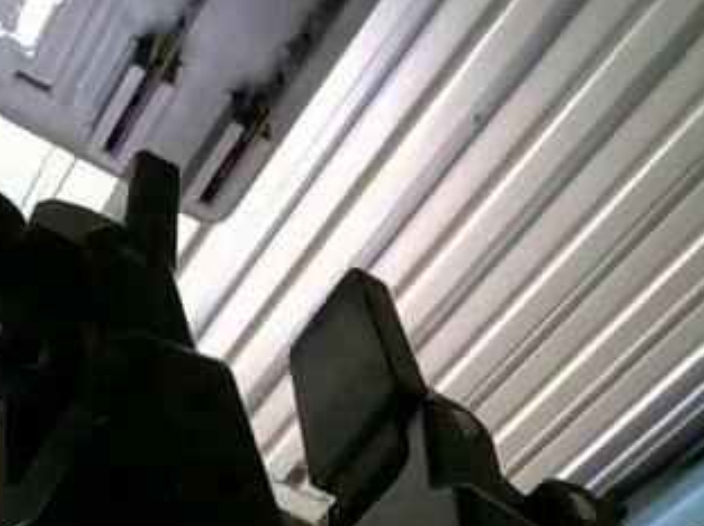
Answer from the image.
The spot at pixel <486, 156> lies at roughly 329 mm from the camera.
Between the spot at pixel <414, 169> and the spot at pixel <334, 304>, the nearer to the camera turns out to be the spot at pixel <334, 304>.
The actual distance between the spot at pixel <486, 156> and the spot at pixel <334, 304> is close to 188 mm.
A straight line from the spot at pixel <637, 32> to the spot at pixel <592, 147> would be 42 mm long.
